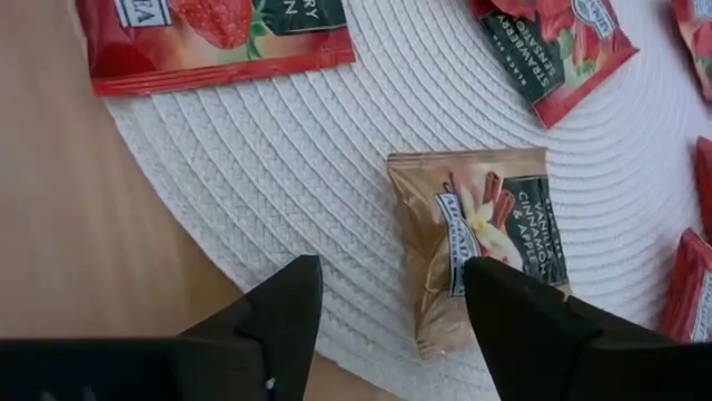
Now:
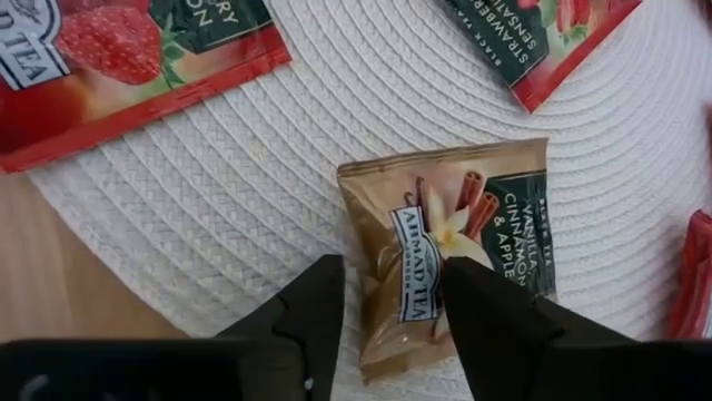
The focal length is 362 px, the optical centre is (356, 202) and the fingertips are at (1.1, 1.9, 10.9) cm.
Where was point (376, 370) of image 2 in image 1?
[430, 341]
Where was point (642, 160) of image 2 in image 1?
[639, 187]
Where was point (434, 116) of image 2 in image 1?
[471, 129]
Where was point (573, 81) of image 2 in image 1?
[584, 113]
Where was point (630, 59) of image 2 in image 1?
[628, 99]
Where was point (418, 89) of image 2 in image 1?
[460, 106]
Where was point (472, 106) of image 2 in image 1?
[504, 125]
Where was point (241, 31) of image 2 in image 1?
[319, 27]
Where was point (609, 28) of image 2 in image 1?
[612, 68]
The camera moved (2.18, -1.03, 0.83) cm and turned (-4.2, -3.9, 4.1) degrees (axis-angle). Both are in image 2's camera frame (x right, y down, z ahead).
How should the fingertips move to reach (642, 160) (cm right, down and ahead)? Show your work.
Same point in image 1: (639, 187)
Lens distortion: small
Without the rotation = (639, 187) rotated by (4.2, 3.9, -4.1) degrees = (681, 136)
Parallax in x = 681 − 642 = 39 px
Pixels from centre = 681 − 356 = 325 px
Depth = (focal length × move right − pixels from centre × move ahead) ÷ parallax = (362 × 2.18 − 325 × 0.83) ÷ 39 = (789.16 − 269.75) ÷ 39 = 519.41 ÷ 39 = 13.3 cm
Right of the camera ≈ 10.7 cm
Down from the camera ≈ -1.6 cm
From the fingertips = (right, down, depth) − fingertips = (10.7, -1.6, 13.3) − (1.1, 1.9, 10.9) = (9.6, -3.5, 2.4) cm
Between the fingers? no
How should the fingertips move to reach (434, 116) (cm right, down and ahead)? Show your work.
Same point in image 1: (471, 129)
Lens distortion: small
Without the rotation = (471, 129) rotated by (4.2, 3.9, -4.1) degrees = (494, 89)
Parallax in x = 494 − 434 = 60 px
Pixels from centre = 494 − 356 = 138 px
Depth = (focal length × move right − pixels from centre × move ahead) ÷ parallax = (362 × 2.18 − 138 × 0.83) ÷ 60 = (789.16 − 114.54) ÷ 60 = 674.62 ÷ 60 = 11.2 cm
Right of the camera = (x − centre x) × depth ÷ focal length = (434 − 356) × 11.2 ÷ 362 = 2.4 cm
Down from the camera = (y − centre y) × depth ÷ focal length = (116 − 202) × 11.2 ÷ 362 = -2.7 cm
From the fingertips = (right, down, depth) − fingertips = (2.4, -2.7, 11.2) − (1.1, 1.9, 10.9) = (1.3, -4.6, 0.3) cm
Between the fingers? no
